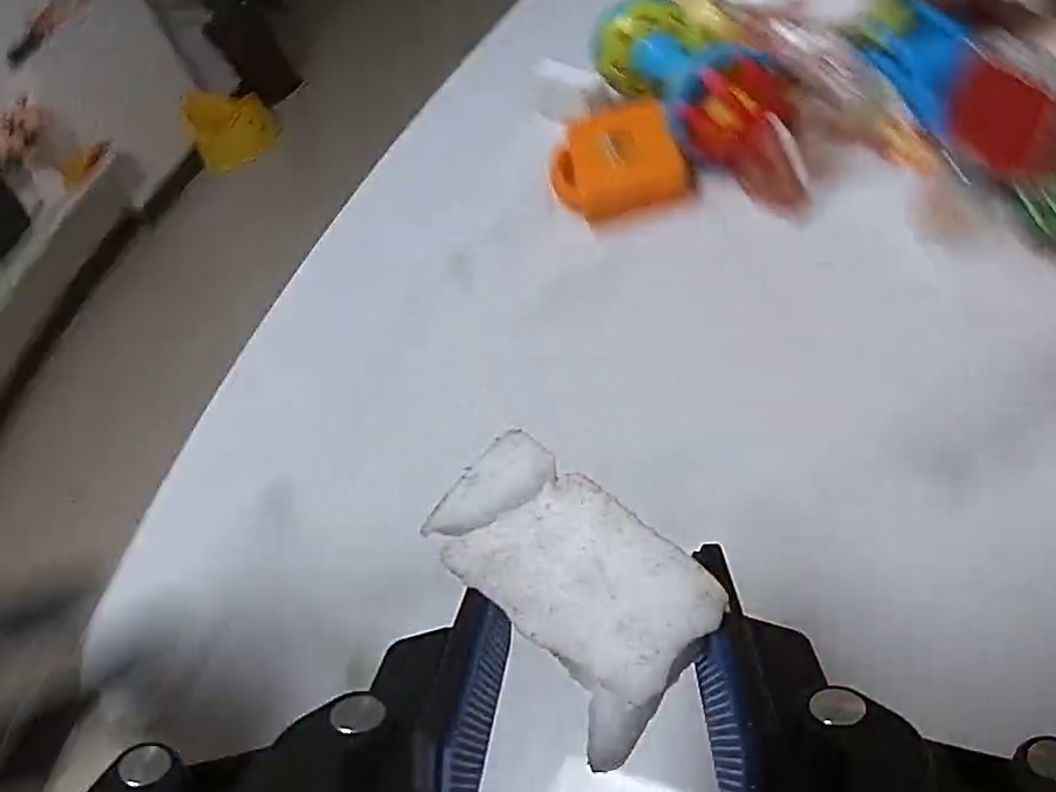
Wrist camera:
If a flash went off at the camera, which object would its light reach first, the crumpled white tissue or the orange block near [624, 163]?
Answer:
the crumpled white tissue
From the viewpoint of someone looking out from the camera, is the yellow bag near [231, 128] on their right or left?
Answer:
left
